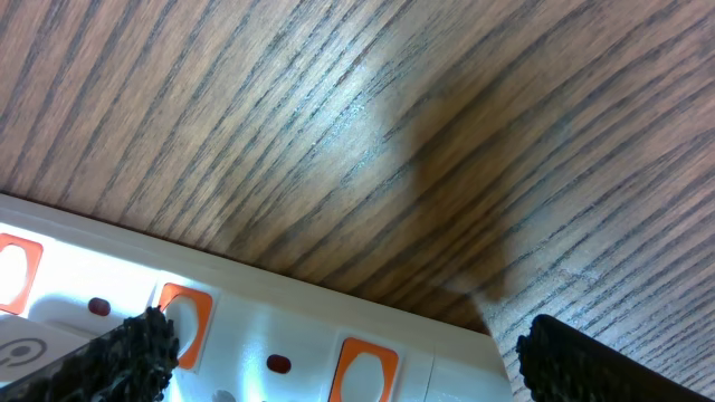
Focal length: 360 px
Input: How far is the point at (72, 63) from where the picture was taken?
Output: 10.9 cm.
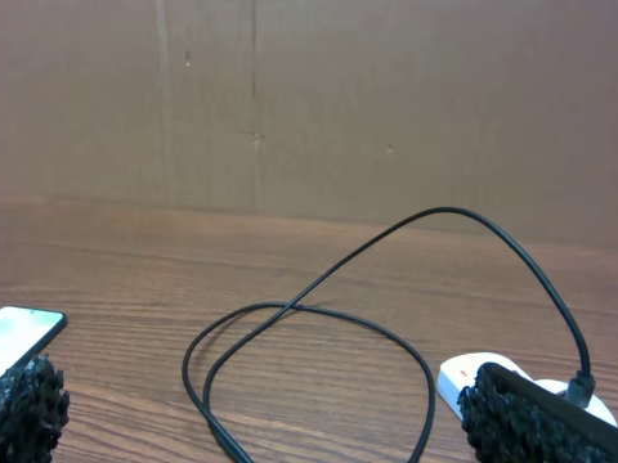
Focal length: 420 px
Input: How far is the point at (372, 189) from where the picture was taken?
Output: 61.6 cm.
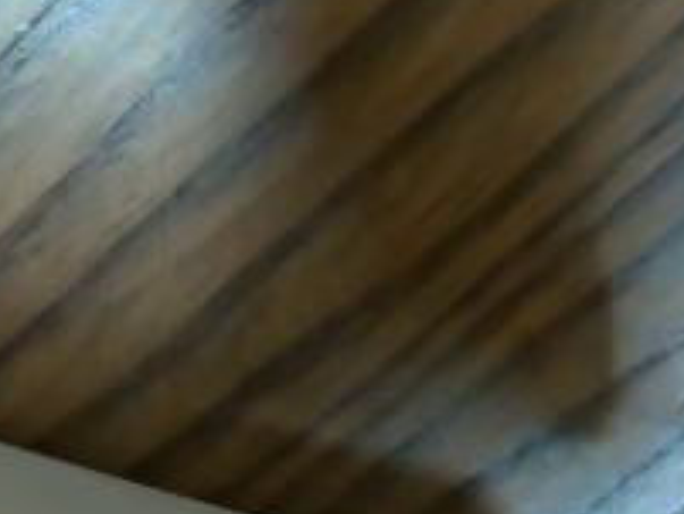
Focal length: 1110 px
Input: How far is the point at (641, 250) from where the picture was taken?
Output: 11.2 cm.
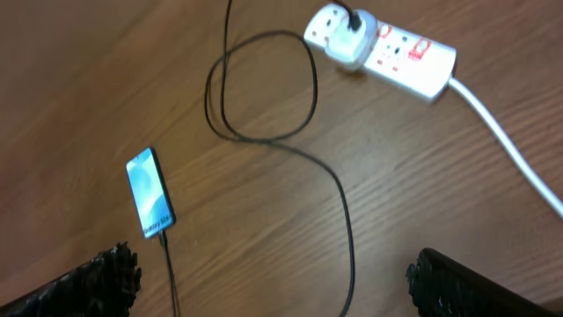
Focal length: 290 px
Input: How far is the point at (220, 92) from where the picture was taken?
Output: 50.2 cm.
